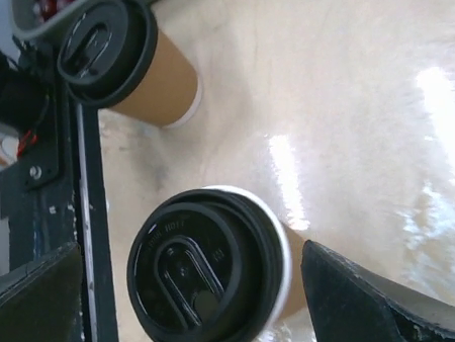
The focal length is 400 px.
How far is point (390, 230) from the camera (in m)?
0.25
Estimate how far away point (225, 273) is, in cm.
18.5
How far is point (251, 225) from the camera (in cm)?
19.4
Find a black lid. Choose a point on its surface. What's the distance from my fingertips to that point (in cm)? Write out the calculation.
Where the fingertips would meet: pixel (190, 250), depth ≈ 14.9 cm
Black lid: pixel (106, 55), depth ≈ 27.7 cm
Forward = object depth - fingertip depth = 27.7 - 14.9 = 12.8 cm
Right of the fingertips ≈ -6.0 cm
Down from the fingertips ≈ -12.1 cm
Total distance = √(forward² + right² + down²) = √(12.8² + (-6.0)² + (-12.1)²) = 18.6 cm
